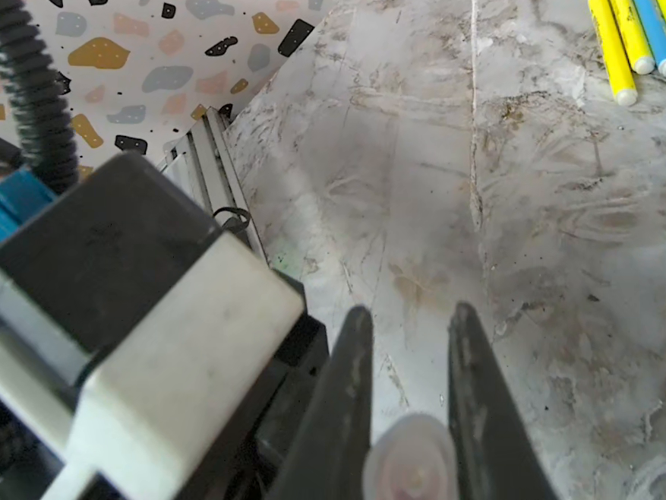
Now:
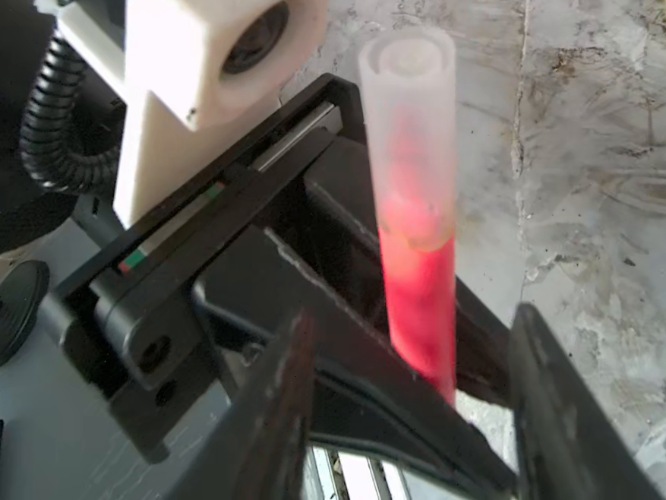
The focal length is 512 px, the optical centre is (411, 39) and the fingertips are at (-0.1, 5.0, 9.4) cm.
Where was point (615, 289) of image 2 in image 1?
[583, 328]
